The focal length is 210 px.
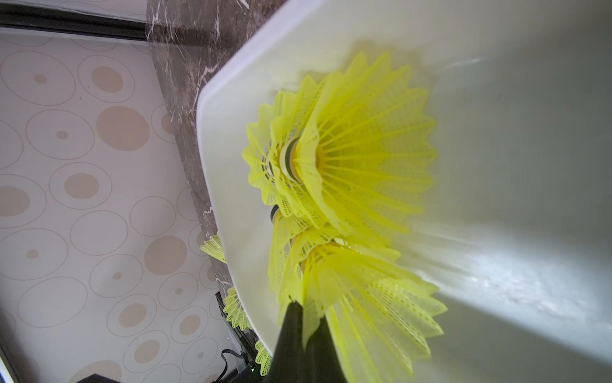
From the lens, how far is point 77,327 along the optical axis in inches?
20.25

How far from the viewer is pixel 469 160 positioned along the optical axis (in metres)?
0.085

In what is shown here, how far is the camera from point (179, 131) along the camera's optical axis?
49.2cm

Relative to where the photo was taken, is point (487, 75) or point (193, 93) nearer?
point (487, 75)

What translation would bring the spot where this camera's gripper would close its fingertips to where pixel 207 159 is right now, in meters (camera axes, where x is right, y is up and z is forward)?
(-0.072, 0.072, 0.062)

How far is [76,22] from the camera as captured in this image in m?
0.470

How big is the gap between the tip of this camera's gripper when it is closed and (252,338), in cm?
47.3

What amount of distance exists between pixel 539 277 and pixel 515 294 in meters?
0.012

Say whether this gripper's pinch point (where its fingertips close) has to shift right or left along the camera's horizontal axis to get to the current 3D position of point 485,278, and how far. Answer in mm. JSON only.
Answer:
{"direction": "right", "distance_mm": 77}

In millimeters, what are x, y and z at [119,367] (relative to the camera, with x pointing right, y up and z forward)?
(-492, -436, 566)

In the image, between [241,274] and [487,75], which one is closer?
[487,75]

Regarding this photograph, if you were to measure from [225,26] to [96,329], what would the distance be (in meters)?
0.726

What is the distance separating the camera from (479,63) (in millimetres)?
73

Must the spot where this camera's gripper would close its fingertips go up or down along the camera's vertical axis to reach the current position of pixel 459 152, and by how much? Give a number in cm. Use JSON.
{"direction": "up", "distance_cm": 6.5}

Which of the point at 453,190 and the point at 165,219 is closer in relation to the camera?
the point at 453,190

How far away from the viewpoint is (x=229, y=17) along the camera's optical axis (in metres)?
0.202

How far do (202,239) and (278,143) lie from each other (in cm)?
67.7

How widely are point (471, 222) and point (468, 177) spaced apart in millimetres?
19

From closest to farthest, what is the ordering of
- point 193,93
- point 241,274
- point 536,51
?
point 536,51 < point 241,274 < point 193,93

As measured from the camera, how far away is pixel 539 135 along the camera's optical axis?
0.069 metres

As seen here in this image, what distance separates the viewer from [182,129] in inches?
18.36

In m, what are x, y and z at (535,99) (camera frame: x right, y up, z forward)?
(0.072, 0.027, 0.067)

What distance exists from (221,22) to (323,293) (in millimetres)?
255

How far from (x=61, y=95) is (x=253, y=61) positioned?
68.9cm

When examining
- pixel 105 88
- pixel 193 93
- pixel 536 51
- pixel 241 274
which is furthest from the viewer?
pixel 105 88

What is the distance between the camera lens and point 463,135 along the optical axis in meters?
0.084

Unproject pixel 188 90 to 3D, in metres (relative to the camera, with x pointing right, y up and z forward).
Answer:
(-0.198, 0.158, 0.363)
